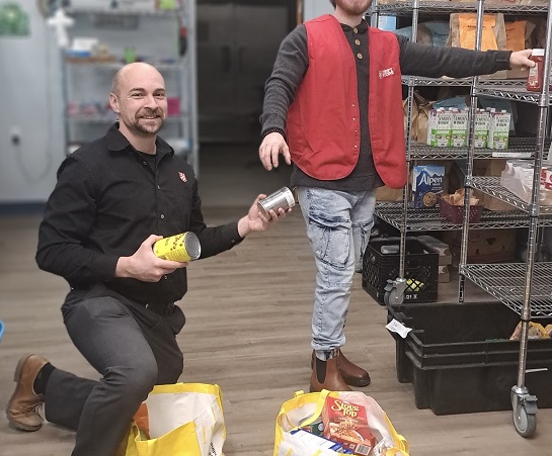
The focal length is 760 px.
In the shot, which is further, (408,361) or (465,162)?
(465,162)

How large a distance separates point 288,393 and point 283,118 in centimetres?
106

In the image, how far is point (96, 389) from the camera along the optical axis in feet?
6.49

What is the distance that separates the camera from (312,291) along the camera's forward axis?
414cm

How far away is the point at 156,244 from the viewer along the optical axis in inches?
80.1

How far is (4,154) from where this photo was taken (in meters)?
6.04

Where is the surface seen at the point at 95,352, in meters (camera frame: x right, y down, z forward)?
(-0.50, 0.34, 2.11)

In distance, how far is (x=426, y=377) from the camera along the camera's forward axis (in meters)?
2.70

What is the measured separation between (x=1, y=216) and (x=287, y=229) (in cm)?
233

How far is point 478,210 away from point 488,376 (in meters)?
1.30

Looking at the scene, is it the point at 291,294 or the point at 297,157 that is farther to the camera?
the point at 291,294

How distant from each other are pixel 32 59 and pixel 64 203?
13.5ft

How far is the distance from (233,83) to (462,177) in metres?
6.98

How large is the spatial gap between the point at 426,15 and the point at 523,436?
2382 millimetres

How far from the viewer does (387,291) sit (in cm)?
387

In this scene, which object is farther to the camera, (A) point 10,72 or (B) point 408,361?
(A) point 10,72

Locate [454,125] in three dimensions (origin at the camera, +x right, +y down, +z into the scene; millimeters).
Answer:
(903, -518, 3824)

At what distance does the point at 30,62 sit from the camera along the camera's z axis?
5.90m

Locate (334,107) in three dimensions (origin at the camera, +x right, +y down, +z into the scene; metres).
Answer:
(0.20, -0.42, 2.63)

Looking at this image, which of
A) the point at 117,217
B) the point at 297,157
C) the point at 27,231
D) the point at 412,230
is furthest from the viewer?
the point at 27,231

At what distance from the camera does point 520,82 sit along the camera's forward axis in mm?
3122

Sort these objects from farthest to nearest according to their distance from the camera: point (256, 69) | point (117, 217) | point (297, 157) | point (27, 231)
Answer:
point (256, 69) → point (27, 231) → point (297, 157) → point (117, 217)

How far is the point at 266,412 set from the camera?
2711 millimetres
